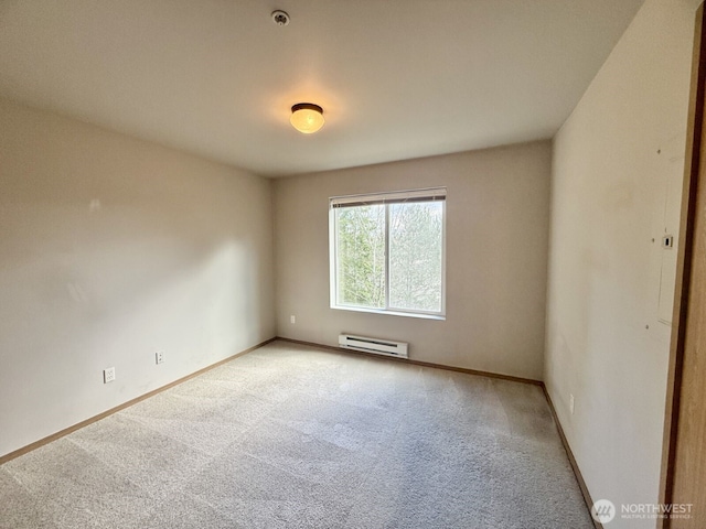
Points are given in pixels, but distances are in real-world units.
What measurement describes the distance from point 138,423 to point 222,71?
266 centimetres

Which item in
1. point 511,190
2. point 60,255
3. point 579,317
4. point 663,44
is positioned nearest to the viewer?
point 663,44

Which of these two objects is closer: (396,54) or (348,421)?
(396,54)

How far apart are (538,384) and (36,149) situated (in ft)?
15.2

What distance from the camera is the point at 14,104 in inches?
74.8

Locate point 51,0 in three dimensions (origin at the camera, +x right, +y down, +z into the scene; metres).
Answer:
(-1.18, -1.04, 1.11)

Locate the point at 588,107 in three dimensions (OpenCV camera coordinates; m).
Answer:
(1.43, -0.96, 1.72)

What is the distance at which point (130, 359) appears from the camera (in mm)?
2564

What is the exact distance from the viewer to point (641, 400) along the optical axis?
1067 mm

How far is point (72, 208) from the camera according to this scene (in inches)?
86.3

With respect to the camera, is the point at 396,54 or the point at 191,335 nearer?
the point at 396,54

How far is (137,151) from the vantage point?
2.58m

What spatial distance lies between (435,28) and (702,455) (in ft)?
5.71

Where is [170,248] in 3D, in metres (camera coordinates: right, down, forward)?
(-1.86, -0.16, 2.88)

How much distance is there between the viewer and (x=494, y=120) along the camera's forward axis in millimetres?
2229

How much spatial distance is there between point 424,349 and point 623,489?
86.0 inches

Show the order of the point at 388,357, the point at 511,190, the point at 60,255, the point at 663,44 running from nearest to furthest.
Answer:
the point at 663,44, the point at 60,255, the point at 511,190, the point at 388,357

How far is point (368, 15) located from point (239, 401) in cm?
292

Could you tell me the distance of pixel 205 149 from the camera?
9.54ft

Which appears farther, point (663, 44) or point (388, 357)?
point (388, 357)

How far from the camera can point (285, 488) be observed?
165 cm

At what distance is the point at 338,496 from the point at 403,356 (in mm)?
1944

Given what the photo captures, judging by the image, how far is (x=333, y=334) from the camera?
12.8 feet
